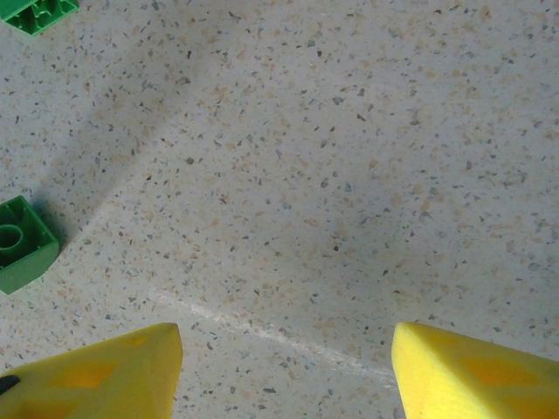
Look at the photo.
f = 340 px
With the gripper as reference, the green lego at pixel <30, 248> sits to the left.
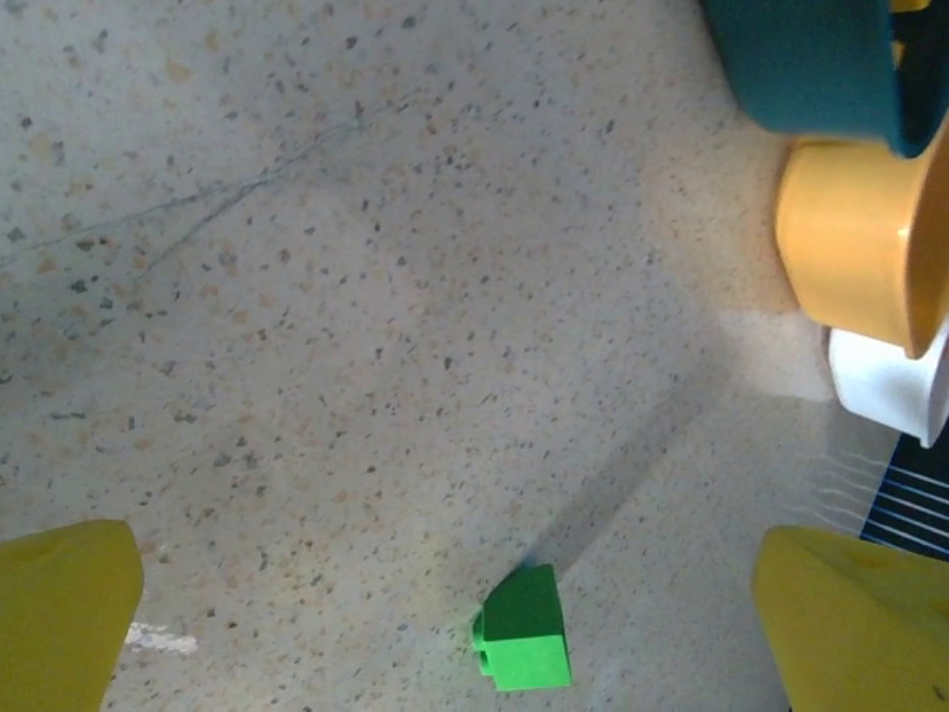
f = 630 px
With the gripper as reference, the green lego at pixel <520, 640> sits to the right.
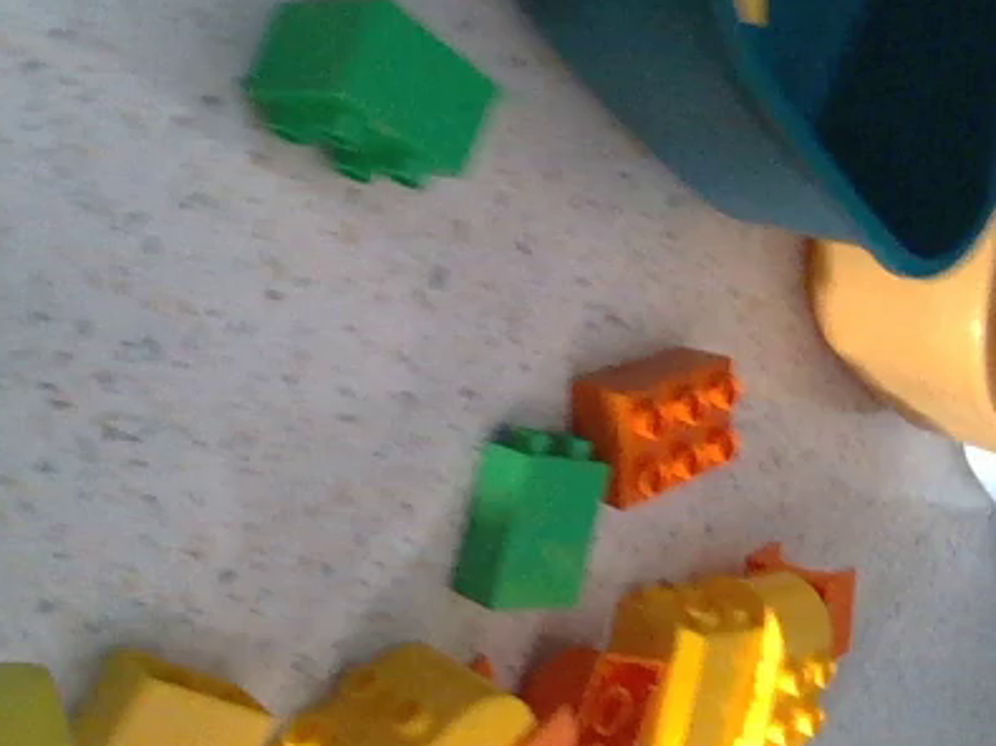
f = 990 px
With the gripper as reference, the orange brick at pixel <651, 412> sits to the right.
